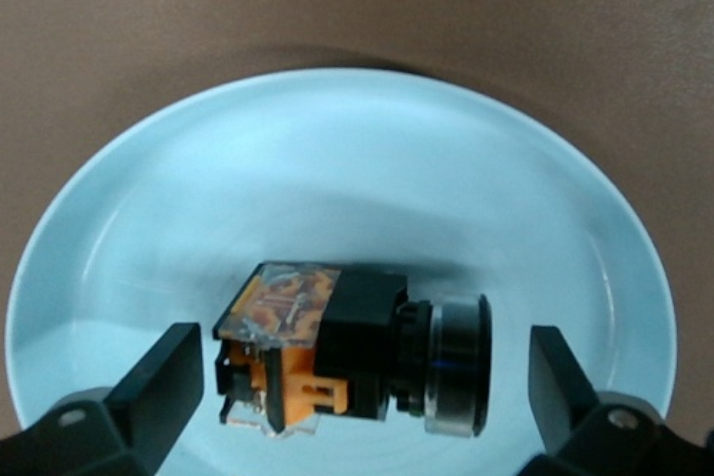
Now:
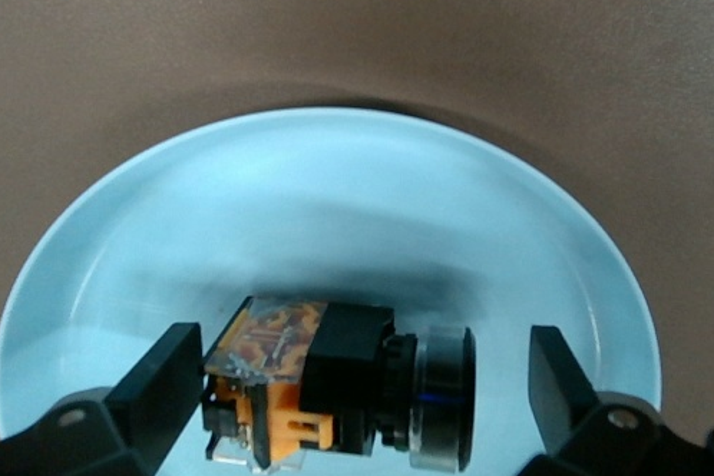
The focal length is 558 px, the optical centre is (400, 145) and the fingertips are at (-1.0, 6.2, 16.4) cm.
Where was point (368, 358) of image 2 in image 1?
[382, 323]
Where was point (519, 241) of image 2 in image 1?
[535, 209]
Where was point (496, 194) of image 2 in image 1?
[512, 161]
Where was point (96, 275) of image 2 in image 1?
[104, 249]
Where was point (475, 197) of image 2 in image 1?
[490, 164]
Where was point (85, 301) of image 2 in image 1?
[93, 278]
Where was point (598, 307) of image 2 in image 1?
[614, 276]
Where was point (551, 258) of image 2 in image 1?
[567, 227]
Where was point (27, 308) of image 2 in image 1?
[36, 286]
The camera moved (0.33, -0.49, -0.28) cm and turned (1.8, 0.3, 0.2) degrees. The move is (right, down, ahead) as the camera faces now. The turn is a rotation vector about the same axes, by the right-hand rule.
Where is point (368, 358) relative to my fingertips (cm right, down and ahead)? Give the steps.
Match in image 1: (382, 323)
Lens distortion: small
With the camera's turn undone = (382, 323) rotated by (-1.8, -0.3, -0.2) degrees = (380, 343)
Shift in y = 343 - 358 = -15 px
Pixels from centre = 343 - 145 = 198 px
Depth = (focal length * move down - pixels from centre * move ahead) / shift = (558 * (-0.49) - 198 * (-0.28)) / (-15) = (-273.42 - (-55.44)) / (-15) = -217.98 / (-15) = 14.5 cm
Right of the camera = (x - centre x) * depth / focal length = (368 - 400) * 14.5 / 558 = -0.8 cm
Down from the camera = (y - centre y) * depth / focal length = (358 - 145) * 14.5 / 558 = 5.5 cm
Offset = (right, down, depth) - fingertips = (-0.8, 5.5, 14.5) - (-1.0, 6.2, 16.4) = (0.2, -0.7, -1.9) cm
Between the fingers? yes
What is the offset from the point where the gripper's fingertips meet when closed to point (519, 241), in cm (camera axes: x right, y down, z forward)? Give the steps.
Match in image 1: (535, 209)
Lens distortion: small
With the camera's turn undone = (535, 209) rotated by (-1.8, -0.3, -0.2) degrees = (533, 226)
Shift in y = 226 - 241 = -15 px
Pixels from centre = 226 - 145 = 81 px
Depth = (focal length * move down - pixels from centre * move ahead) / shift = (558 * (-0.49) - 81 * (-0.28)) / (-15) = (-273.42 - (-22.68)) / (-15) = -250.74 / (-15) = 16.7 cm
Right of the camera = (x - centre x) * depth / focal length = (519 - 400) * 16.7 / 558 = 3.6 cm
Down from the camera = (y - centre y) * depth / focal length = (241 - 145) * 16.7 / 558 = 2.9 cm
Offset = (right, down, depth) - fingertips = (3.6, 2.9, 16.7) - (-1.0, 6.2, 16.4) = (4.6, -3.3, 0.3) cm
Between the fingers? no
